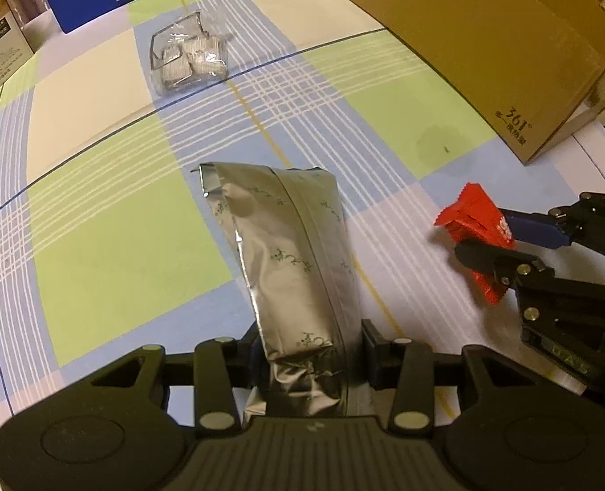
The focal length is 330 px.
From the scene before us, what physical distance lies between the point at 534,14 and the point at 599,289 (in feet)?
0.616

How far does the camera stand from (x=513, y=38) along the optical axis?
0.571 ft

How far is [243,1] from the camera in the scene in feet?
1.050

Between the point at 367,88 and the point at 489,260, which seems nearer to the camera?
the point at 489,260

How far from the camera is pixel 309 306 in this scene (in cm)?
10.1

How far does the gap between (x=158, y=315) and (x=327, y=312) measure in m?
0.136

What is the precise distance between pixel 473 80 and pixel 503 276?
19.4 centimetres

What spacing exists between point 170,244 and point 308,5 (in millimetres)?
313

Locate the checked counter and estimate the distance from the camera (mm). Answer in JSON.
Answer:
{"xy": [109, 238], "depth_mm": 213}

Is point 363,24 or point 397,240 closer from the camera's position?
point 397,240

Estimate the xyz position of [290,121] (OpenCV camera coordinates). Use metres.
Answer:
(-0.010, -0.098, 0.249)

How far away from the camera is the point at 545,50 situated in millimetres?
154

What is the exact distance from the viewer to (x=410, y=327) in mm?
192

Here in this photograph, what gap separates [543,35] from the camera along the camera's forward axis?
0.486ft

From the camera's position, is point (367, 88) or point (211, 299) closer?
point (211, 299)

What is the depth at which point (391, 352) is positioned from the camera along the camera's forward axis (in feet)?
0.356

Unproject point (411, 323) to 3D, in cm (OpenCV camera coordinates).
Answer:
(6.6, 4.8, 19.3)

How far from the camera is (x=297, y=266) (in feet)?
0.346
